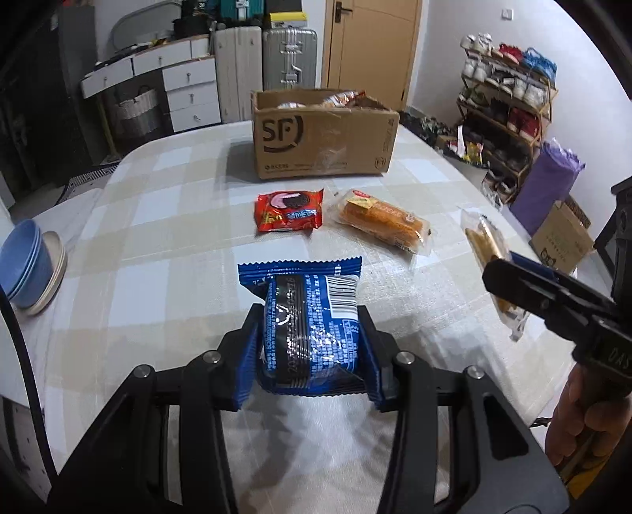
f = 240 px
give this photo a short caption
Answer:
gripper holding a snack pack over a table
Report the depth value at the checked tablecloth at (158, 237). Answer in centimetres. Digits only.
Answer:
29.9
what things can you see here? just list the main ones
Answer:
snack packs, cardboard boxes, bowls, table, suitcases, drawers, shoe rack, door, gripper
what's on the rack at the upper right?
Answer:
pairs of shoes
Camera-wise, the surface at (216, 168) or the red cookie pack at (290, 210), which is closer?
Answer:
red cookie pack at (290, 210)
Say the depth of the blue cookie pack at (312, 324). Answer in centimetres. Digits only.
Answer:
9.3
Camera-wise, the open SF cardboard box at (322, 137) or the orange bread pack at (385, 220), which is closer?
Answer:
orange bread pack
